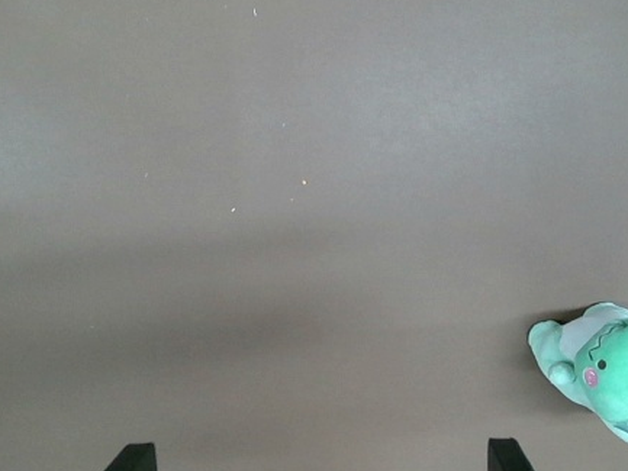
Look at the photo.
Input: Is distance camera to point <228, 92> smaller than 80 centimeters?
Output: Yes
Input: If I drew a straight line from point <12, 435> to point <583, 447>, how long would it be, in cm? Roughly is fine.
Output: 65 centimeters
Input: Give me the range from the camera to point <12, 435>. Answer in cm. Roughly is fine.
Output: 66 centimeters
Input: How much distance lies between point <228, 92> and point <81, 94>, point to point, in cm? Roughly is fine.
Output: 15 centimeters
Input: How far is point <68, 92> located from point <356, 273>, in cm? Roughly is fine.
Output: 35 centimeters
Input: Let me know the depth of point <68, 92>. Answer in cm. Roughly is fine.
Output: 60 centimeters
